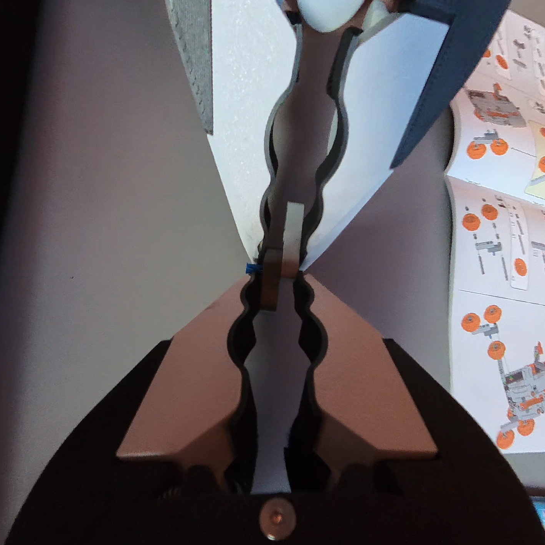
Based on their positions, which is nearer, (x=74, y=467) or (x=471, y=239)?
(x=74, y=467)

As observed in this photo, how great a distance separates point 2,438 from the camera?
11.6cm

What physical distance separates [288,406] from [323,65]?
21.0 cm

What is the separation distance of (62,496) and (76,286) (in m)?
0.102

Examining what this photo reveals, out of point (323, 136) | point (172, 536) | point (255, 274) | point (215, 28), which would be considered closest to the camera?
point (172, 536)

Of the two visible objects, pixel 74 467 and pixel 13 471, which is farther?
pixel 13 471

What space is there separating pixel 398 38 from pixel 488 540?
12.0 cm

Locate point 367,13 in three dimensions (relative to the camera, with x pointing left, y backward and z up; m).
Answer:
(-0.033, -0.113, 0.086)

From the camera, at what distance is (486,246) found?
0.212 m

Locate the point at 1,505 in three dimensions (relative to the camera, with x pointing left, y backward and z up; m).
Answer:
(0.102, -0.111, -0.088)

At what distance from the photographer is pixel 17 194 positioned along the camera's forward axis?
0.463ft

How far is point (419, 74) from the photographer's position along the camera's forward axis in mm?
99

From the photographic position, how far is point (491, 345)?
199mm

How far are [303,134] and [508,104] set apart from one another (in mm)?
181

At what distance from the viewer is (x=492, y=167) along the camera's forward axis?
0.745ft

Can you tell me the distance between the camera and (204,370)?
0.082 metres

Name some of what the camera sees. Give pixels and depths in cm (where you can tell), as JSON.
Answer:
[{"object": "blue pin", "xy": [253, 268]}, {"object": "open instruction booklet", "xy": [511, 295], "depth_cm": 21.2}, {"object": "light beam", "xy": [293, 228], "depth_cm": 14.1}, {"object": "dark beam", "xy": [270, 288], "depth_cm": 13.7}]

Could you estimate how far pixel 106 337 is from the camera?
0.136 meters
